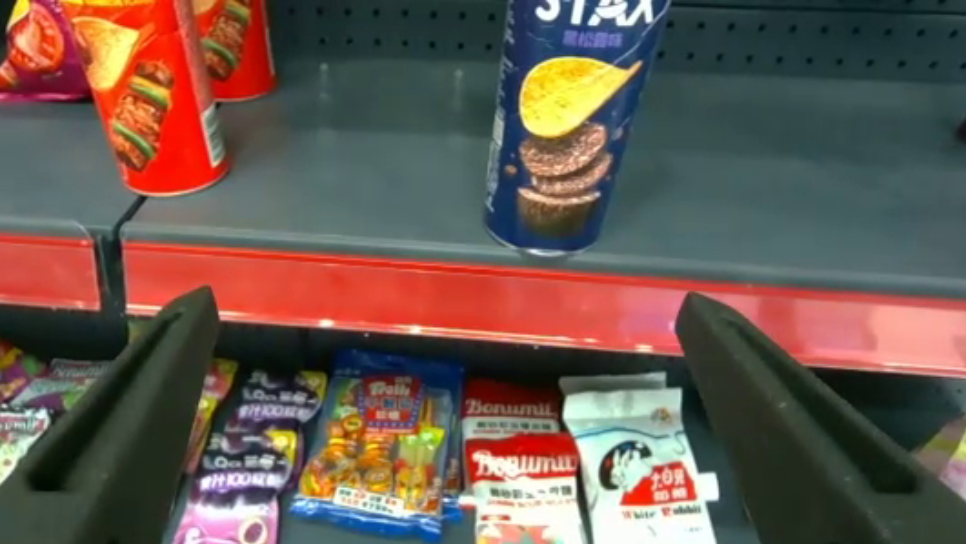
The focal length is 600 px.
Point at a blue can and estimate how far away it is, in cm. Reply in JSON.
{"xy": [579, 42], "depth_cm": 24.4}
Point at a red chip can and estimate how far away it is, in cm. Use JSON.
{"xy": [235, 60], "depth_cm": 44.3}
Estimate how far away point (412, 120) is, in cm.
43.7
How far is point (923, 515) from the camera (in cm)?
7.6
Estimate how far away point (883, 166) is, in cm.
40.0
